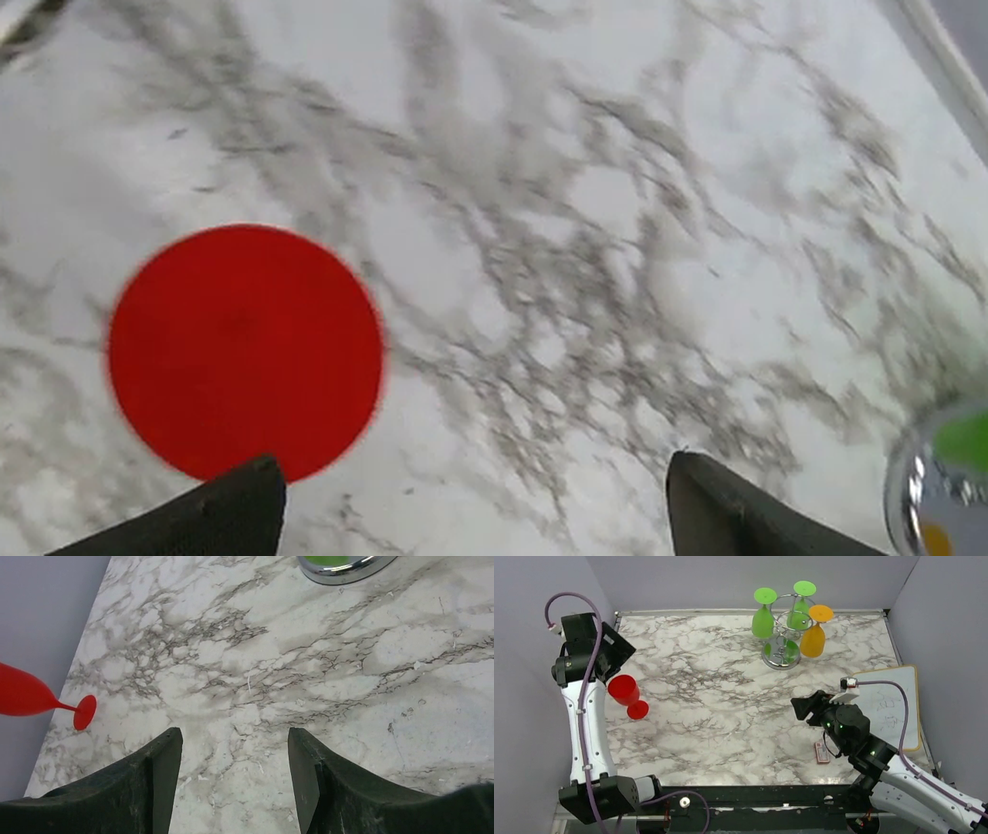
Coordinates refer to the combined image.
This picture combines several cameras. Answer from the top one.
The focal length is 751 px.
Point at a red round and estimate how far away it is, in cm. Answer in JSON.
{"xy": [245, 350], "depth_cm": 22.9}
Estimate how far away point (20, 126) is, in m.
0.335
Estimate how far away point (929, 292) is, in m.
0.573
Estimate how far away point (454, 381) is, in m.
0.431
